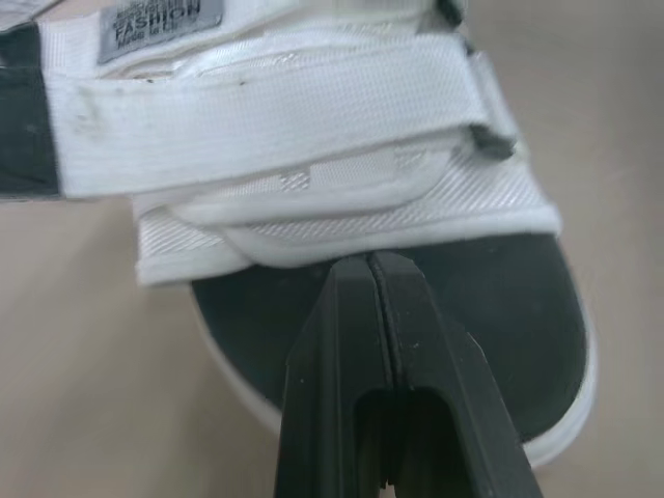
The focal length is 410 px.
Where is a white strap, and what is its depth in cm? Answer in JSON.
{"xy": [148, 135], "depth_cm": 9.5}
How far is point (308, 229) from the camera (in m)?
0.101
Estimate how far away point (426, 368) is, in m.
0.057
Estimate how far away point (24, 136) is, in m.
0.081
